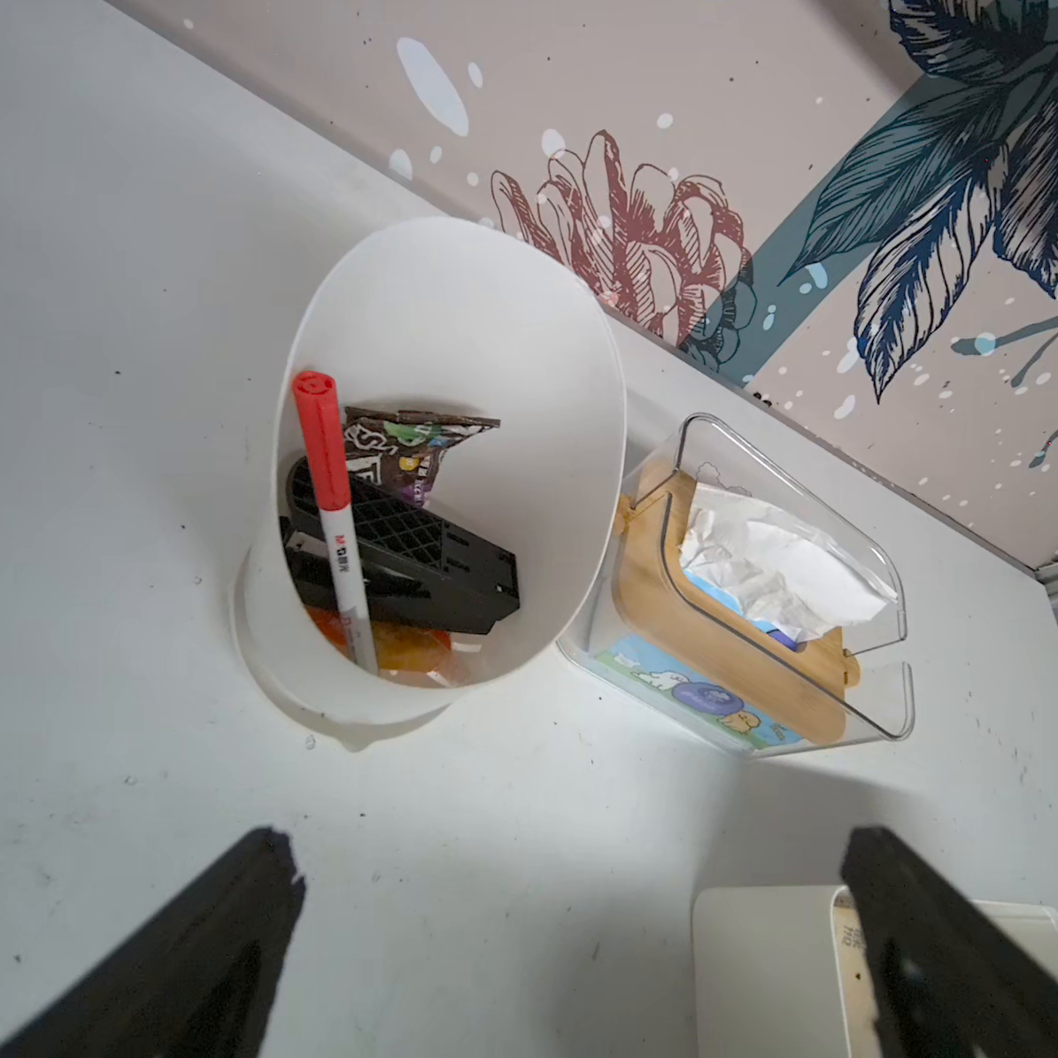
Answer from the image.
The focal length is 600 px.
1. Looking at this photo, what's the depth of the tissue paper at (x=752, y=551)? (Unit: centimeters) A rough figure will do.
Estimated at 32 centimeters.
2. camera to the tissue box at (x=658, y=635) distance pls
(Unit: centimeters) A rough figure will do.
30 centimeters from the camera.
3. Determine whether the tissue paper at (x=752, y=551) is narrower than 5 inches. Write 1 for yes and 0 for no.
1
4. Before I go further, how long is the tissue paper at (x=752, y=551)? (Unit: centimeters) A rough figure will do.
I'd guess 12 centimeters.
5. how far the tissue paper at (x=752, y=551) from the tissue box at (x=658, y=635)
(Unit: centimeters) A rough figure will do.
7 centimeters or so.
